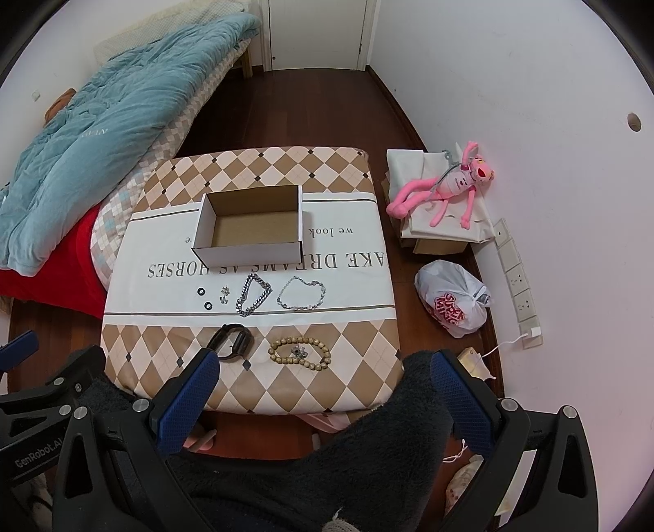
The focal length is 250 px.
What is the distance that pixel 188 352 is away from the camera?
36.1 cm

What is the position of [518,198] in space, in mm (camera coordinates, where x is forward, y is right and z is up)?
(597, 617, 254)

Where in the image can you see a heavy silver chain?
[252,295]

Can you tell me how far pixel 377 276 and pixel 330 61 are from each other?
91.35 inches

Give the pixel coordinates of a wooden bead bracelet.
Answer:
[299, 353]

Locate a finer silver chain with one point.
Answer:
(301, 294)

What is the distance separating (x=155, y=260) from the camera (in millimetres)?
423

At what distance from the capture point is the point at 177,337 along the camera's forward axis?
36.9 centimetres

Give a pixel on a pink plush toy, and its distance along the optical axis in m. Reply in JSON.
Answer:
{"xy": [446, 186], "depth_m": 0.806}

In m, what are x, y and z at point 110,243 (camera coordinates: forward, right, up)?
(0.421, -0.496, 0.081)

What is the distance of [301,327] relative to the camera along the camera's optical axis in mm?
392

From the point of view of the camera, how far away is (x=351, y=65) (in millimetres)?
1708

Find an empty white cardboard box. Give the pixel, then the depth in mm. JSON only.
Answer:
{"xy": [249, 227], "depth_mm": 459}

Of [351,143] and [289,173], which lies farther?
[351,143]

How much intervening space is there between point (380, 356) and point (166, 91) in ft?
3.080

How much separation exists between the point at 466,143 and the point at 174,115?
3.548 feet

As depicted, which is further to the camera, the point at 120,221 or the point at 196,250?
the point at 120,221

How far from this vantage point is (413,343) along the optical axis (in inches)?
33.49

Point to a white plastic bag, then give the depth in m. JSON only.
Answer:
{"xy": [454, 299], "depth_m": 0.720}

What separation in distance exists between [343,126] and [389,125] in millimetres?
308

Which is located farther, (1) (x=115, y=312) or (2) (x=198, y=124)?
(2) (x=198, y=124)

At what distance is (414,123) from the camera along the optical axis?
1221 millimetres

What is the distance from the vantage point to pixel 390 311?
0.412 m
